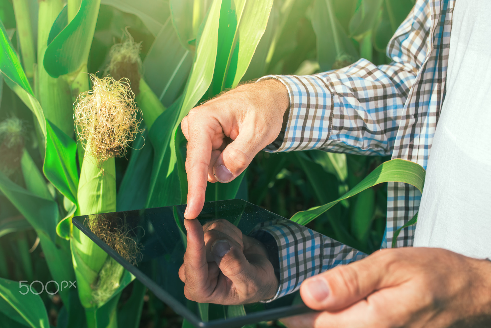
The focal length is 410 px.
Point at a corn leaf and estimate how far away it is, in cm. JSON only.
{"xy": [371, 181], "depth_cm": 43.2}
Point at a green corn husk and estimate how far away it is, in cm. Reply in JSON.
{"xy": [88, 204], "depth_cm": 43.4}
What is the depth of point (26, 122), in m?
0.503
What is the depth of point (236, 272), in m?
0.290
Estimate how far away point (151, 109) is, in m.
0.476
